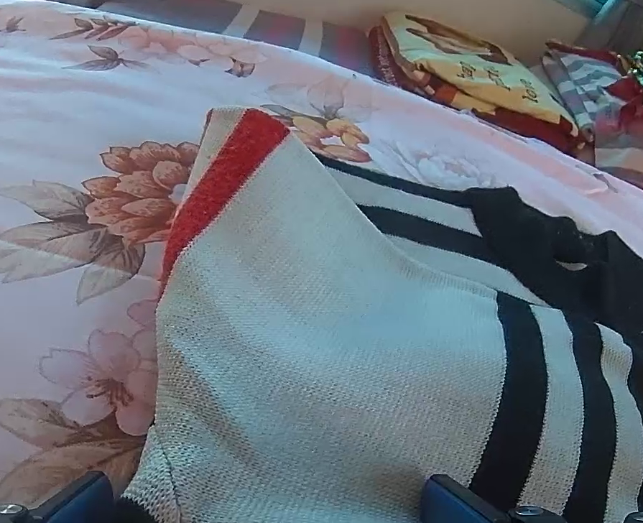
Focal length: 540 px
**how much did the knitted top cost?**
can't tell from the photo

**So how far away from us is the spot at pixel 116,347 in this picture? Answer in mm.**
Close to 175 millimeters.

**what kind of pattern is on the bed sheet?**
big flowers and leaves

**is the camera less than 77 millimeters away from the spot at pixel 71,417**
nope

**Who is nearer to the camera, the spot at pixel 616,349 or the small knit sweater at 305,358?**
The nearer one is the small knit sweater at 305,358.

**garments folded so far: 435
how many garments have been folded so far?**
435 garments

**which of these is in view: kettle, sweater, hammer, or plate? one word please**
sweater

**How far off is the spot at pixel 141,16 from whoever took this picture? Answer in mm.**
About 1290 millimeters.

